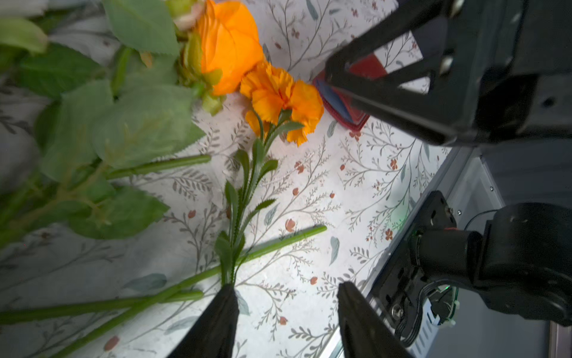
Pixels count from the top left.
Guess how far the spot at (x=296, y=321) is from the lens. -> The spot at (x=296, y=321) sits about 0.183 m away.
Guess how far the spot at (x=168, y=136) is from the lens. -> The spot at (x=168, y=136) sits about 0.127 m away.
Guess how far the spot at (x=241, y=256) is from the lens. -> The spot at (x=241, y=256) sits about 0.169 m away.
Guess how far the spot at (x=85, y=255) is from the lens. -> The spot at (x=85, y=255) sits about 0.127 m away.
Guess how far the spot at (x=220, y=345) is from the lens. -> The spot at (x=220, y=345) sits about 0.074 m away.
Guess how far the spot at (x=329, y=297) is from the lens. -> The spot at (x=329, y=297) sits about 0.203 m away.
